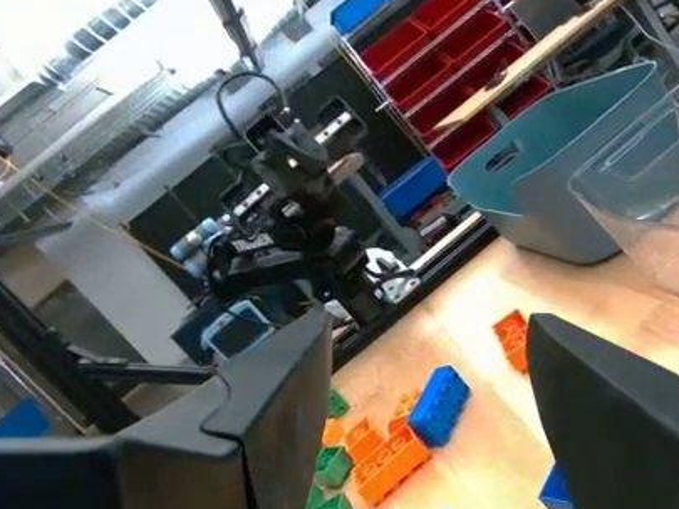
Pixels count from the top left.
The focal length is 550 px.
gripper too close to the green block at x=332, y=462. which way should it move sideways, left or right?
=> Right
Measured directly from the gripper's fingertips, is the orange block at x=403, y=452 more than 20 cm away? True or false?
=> True
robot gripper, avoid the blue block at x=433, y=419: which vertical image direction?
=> Up
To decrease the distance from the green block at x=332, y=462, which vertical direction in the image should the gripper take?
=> Down
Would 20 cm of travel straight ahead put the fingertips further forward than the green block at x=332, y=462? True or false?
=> False
